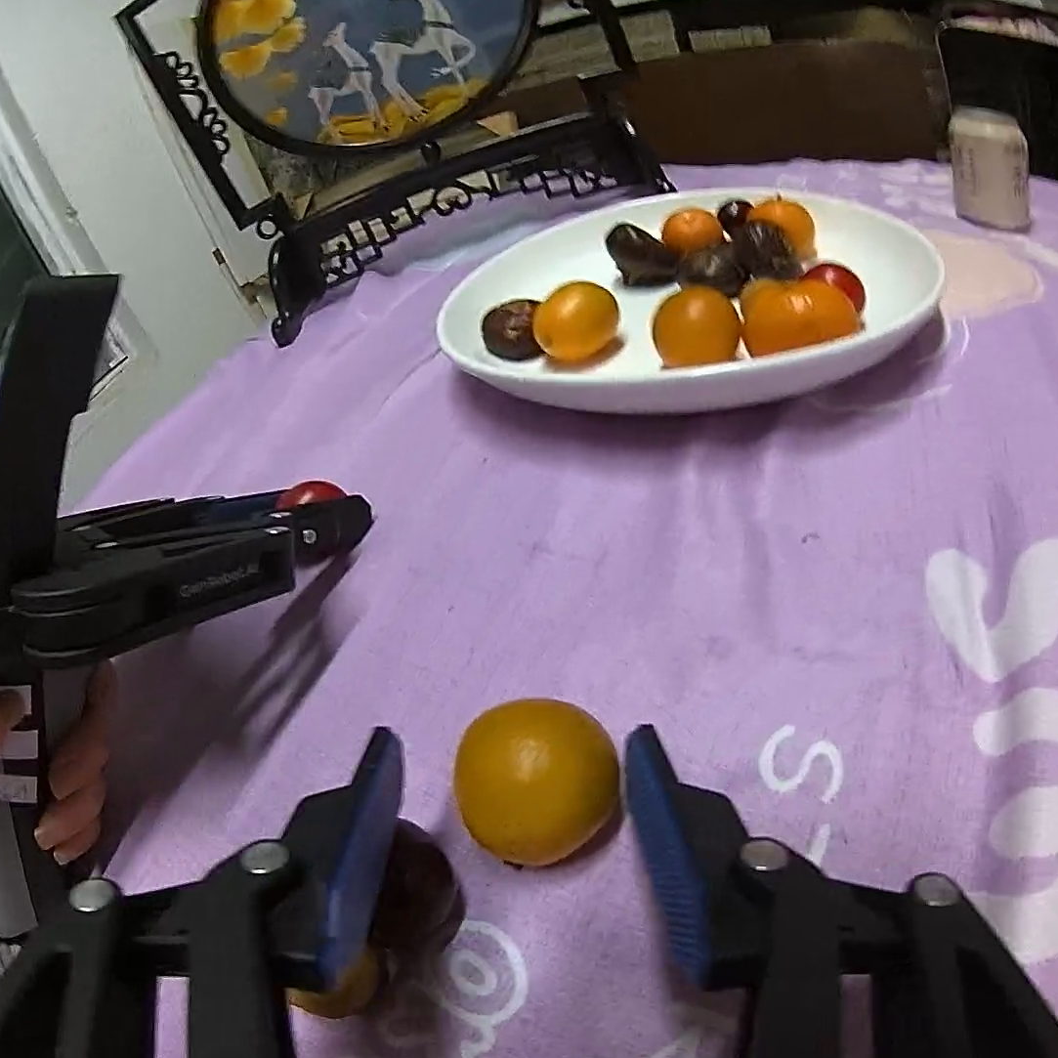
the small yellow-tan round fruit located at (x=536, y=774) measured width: 3.5 cm
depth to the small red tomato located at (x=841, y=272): 20.2 cm
